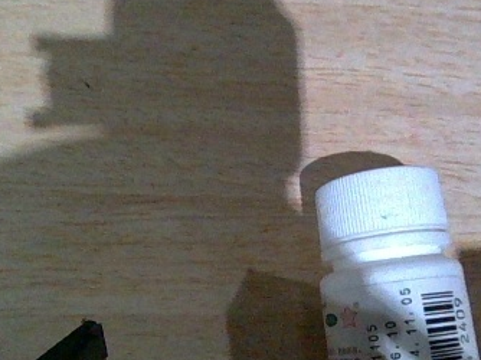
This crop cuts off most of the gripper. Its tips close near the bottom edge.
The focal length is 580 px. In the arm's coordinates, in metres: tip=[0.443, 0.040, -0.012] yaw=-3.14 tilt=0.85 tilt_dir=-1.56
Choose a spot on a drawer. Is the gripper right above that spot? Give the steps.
Drawer: pixel (114, 81)
Going straight down, the gripper lands at: (328, 350)
Offset right in the picture ≈ -0.053 m
Offset up in the picture ≈ 0.065 m
Picture right, in the arm's axes = (cos(yaw), sin(yaw)) = (cos(-3.14), sin(-3.14)) = (-1.000, -0.002)
Picture up, in the arm's axes = (-sin(yaw), cos(yaw)) = (0.002, -1.000)
Move = offset right × picture right + offset up × picture up = -0.053 × (-1.000, -0.002) + 0.065 × (0.002, -1.000) = (0.053, -0.065) m
New position = tip + move = (0.443, 0.040) + (0.053, -0.065) = (0.496, -0.025) m
Length of the move = √(0.053² + (-0.065)²) = 0.084 m
Lined up (within 0.02 m)? 0.084 ≥ 0.02, so no
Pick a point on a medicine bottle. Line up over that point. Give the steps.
Medicine bottle: pixel (403, 354)
Going straight down, the gripper lands at: (328, 350)
Offset right in the picture ≈ 0.013 m
Offset up in the picture ≈ -0.001 m
Picture right, in the arm's axes = (cos(yaw), sin(yaw)) = (cos(-3.14), sin(-3.14)) = (-1.000, -0.002)
Picture up, in the arm's axes = (-sin(yaw), cos(yaw)) = (0.002, -1.000)
Move = offset right × picture right + offset up × picture up = 0.013 × (-1.000, -0.002) + (-0.001) × (0.002, -1.000) = (-0.013, 0.001) m
New position = tip + move = (0.443, 0.040) + (-0.013, 0.001) = (0.430, 0.041) m
Length of the move = √((-0.013)² + 0.001²) = 0.013 m
Lined up before the move (within 0.02 m)? 0.013 < 0.02, so yes
